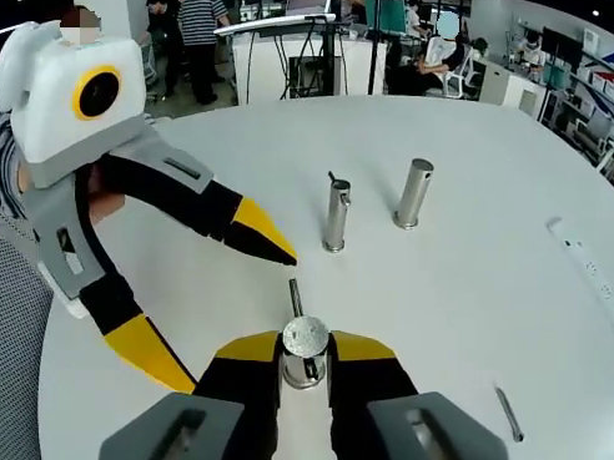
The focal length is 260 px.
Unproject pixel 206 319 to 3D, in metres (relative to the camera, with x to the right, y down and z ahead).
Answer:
(-0.070, 0.065, 0.170)

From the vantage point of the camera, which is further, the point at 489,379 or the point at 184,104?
the point at 184,104

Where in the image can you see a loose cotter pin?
(511, 414)

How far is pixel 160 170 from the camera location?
13.0 cm

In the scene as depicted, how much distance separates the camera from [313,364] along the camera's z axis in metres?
0.107

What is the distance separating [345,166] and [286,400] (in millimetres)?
255

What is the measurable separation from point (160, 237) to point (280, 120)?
0.916 feet

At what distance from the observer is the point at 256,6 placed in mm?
3192

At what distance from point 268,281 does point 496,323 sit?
188 millimetres

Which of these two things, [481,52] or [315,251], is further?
[481,52]

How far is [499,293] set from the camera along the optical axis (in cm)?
18.1

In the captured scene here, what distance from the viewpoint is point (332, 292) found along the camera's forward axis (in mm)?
190

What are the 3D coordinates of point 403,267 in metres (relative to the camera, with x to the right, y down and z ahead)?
(0.079, 0.031, 0.205)

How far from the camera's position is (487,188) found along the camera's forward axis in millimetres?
287

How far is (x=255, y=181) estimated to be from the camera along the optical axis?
0.933ft

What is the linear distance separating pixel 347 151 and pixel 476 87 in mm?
3524

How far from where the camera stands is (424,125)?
0.416 metres

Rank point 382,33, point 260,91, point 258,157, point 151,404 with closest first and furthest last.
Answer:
point 151,404
point 258,157
point 382,33
point 260,91
